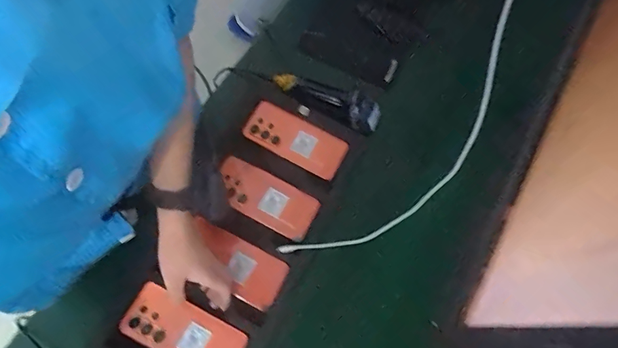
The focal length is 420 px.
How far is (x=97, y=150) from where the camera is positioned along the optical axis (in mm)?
341

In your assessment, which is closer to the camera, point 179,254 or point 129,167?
point 129,167

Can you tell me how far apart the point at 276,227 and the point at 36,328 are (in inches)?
14.37

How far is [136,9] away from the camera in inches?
10.84

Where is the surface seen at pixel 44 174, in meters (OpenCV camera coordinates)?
(-0.196, 0.001, 0.307)

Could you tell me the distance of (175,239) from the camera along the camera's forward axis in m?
0.527

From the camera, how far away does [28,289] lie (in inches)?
16.80

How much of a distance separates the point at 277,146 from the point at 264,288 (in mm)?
230

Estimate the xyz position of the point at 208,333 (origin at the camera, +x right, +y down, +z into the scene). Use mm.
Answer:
(-144, 229, 595)

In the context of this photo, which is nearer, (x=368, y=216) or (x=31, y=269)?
(x=31, y=269)

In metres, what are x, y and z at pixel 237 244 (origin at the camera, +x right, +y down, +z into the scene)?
(-0.109, 0.107, 0.633)

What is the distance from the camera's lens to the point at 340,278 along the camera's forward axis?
0.595 m

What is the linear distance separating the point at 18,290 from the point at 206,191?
286 millimetres

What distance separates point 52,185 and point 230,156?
1.177 feet

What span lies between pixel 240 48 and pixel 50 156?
1.269 m

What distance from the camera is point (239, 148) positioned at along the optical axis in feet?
2.245

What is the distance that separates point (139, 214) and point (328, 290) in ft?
0.934

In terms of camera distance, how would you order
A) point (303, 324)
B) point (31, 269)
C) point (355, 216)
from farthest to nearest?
1. point (355, 216)
2. point (303, 324)
3. point (31, 269)

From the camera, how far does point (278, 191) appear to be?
2.189 feet

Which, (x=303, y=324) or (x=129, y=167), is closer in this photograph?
(x=129, y=167)

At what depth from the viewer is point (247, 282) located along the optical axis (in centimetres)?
62.1

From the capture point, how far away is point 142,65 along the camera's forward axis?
12.05 inches

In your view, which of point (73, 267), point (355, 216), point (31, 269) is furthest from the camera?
point (355, 216)
